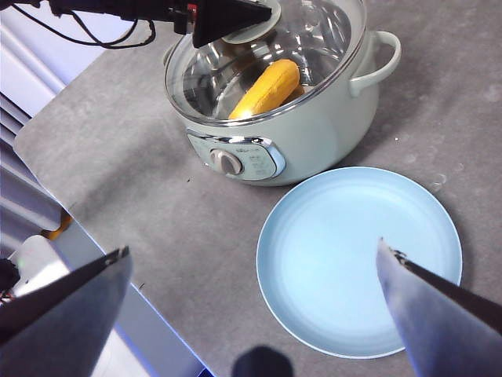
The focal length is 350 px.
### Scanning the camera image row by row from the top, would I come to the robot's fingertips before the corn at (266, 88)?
No.

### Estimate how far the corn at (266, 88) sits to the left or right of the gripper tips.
That's 1.2 centimeters to the right.

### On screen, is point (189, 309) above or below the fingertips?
In the photo, point (189, 309) is below the fingertips.

